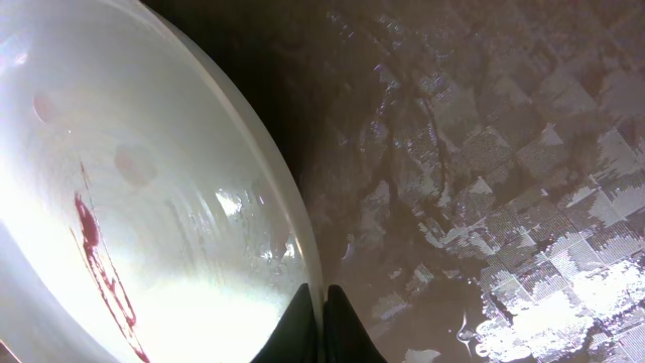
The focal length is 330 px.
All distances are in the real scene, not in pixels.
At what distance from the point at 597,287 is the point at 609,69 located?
7.3 cm

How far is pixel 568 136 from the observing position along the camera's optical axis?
0.103 meters

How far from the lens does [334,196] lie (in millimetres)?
123

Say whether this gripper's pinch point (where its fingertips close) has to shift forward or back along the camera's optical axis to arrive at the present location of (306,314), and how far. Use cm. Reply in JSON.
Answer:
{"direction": "back", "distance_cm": 2.1}

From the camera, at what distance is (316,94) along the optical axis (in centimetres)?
11.4

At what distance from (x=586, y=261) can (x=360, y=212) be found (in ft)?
0.257

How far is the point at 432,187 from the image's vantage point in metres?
0.114

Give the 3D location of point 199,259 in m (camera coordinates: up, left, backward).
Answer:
(-0.027, 0.041, -0.110)

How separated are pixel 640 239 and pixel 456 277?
5.9 cm

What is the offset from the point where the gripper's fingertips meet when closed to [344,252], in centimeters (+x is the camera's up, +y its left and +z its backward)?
(0.7, -1.0, -3.3)

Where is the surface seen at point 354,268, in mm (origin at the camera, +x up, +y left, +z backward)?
(-35, -14, -129)

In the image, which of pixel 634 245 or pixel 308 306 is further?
pixel 634 245

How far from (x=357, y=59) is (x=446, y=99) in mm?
32

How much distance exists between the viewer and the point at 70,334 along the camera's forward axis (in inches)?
5.77

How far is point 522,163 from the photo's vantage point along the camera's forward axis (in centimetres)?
10.7

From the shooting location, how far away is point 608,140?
0.101 m

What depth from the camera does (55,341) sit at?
148mm

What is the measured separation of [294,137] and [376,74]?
0.118 feet

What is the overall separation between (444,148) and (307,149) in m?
0.047

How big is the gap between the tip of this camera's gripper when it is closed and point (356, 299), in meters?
0.043

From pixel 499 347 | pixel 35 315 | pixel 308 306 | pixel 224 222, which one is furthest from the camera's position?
pixel 35 315

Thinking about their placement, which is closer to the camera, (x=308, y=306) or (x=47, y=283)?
(x=308, y=306)

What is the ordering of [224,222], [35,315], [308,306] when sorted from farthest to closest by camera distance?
[35,315]
[224,222]
[308,306]

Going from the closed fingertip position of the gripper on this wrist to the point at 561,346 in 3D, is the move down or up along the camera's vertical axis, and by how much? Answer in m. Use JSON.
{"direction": "down", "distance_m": 0.027}

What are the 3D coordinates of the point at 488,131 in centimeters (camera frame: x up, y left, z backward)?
(1.6, -5.5, -10.6)

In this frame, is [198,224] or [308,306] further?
[198,224]

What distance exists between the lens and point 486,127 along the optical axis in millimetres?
106
